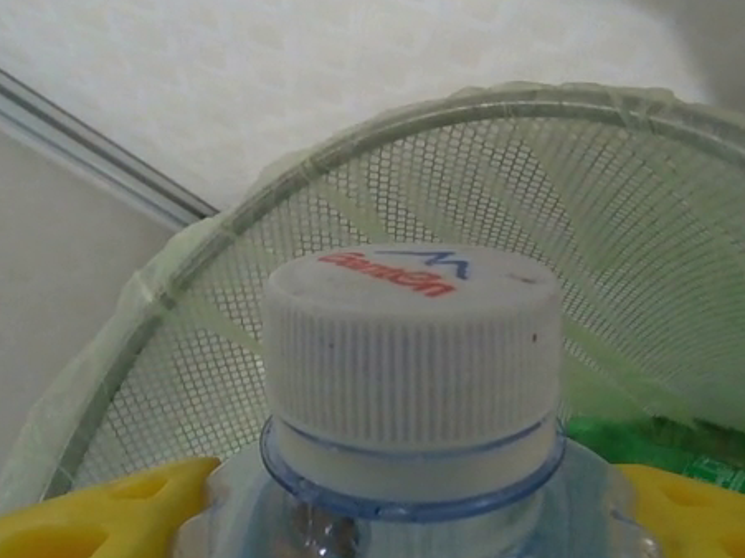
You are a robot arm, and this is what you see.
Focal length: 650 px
Which is closer to the tips of the gripper's fingers, the green bottle at pixel column 735, row 461 or the white ribbed screw cap at pixel column 413, row 355?
Answer:
the white ribbed screw cap
hey, in this photo is the green bottle at pixel column 735, row 461 on the left or right side of the blue-labelled bottle at pixel column 417, row 499?
Answer:
right
Relative to where the white ribbed screw cap at pixel column 413, row 355 is in the frame, is the blue-labelled bottle at pixel column 417, row 499 up or down?
Answer:
down
Does the blue-labelled bottle at pixel column 417, row 499 lie farther from the camera than the green bottle at pixel column 735, row 461, or closer to it?
Answer:
closer
